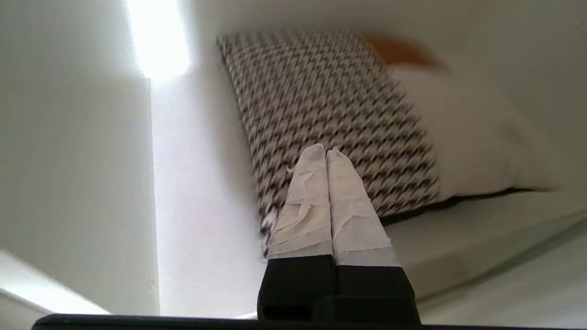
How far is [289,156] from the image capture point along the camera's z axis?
402 mm

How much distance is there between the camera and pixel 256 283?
377 millimetres

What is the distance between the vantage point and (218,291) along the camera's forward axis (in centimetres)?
36.6

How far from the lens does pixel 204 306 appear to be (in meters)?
0.356

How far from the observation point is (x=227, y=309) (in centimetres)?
35.5

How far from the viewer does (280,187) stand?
39.2 cm
